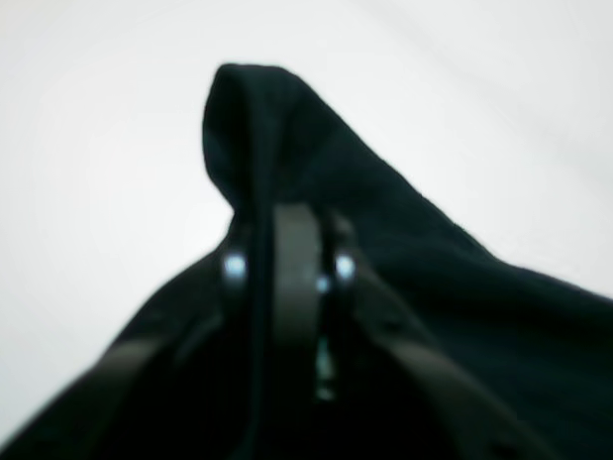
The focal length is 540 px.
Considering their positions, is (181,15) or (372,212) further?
(181,15)

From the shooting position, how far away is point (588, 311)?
0.19 metres

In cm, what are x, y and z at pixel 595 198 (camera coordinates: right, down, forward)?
(12.0, -1.2, 23.4)

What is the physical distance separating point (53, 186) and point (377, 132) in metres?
0.15

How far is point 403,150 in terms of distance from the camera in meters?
0.25

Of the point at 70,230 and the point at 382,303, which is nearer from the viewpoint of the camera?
the point at 382,303

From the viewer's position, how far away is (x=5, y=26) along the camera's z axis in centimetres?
28.5

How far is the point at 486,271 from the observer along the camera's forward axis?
19.7cm

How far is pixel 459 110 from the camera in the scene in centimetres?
25.8

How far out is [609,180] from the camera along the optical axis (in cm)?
23.9

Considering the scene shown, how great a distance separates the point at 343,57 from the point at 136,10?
11.5 cm

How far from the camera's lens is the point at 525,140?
250 millimetres

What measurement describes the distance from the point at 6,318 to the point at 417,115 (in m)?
0.20

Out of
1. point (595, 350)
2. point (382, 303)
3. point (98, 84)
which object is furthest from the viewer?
point (98, 84)

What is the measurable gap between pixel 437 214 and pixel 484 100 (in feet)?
0.25

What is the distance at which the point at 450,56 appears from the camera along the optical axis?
0.28m

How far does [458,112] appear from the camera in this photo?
0.26 meters

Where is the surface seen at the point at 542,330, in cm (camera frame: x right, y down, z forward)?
(8.2, 3.5, 19.0)

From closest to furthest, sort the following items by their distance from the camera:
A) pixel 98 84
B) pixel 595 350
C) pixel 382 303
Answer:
pixel 382 303, pixel 595 350, pixel 98 84

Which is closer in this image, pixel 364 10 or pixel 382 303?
pixel 382 303

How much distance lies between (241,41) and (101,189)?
107mm

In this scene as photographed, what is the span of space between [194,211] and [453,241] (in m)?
0.11

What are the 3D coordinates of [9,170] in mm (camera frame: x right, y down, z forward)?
(-135, -27, 239)
